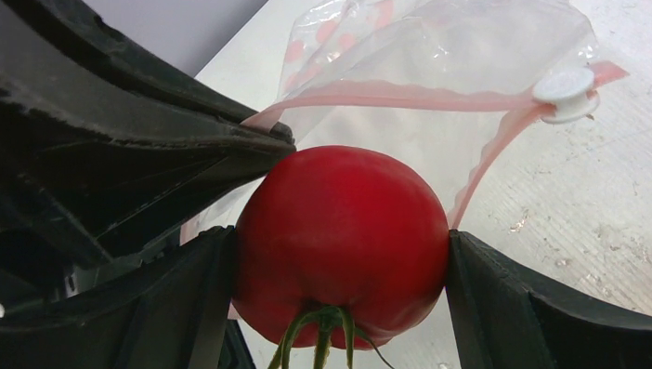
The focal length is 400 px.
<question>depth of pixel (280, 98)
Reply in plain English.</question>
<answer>The z-distance from the camera to pixel (280, 98) is 46.1cm.</answer>
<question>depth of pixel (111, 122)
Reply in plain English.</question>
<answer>The z-distance from the camera to pixel (111, 122) is 10.0cm.</answer>
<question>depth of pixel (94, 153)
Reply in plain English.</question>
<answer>The z-distance from the camera to pixel (94, 153) is 10.4cm.</answer>
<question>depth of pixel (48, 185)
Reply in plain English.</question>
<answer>The z-distance from the camera to pixel (48, 185) is 10.3cm.</answer>
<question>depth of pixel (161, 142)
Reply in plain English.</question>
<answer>The z-distance from the camera to pixel (161, 142) is 11.2cm.</answer>
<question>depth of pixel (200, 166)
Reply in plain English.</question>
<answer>The z-distance from the camera to pixel (200, 166) is 13.5cm.</answer>
